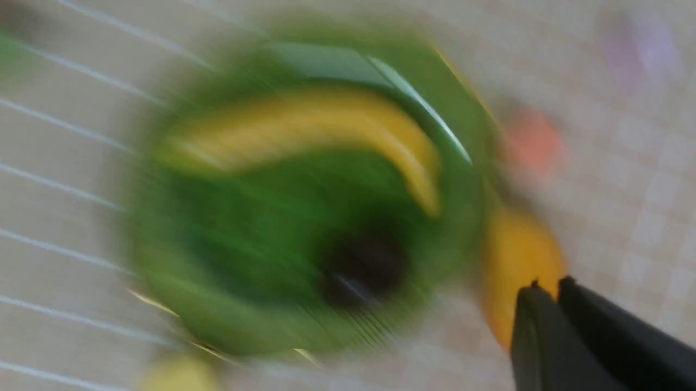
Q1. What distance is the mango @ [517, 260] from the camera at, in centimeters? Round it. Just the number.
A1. 34

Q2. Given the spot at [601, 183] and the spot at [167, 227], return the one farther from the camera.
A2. spot at [601, 183]

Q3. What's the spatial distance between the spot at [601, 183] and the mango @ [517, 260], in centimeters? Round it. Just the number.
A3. 13

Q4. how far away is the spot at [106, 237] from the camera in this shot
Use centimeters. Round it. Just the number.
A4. 34

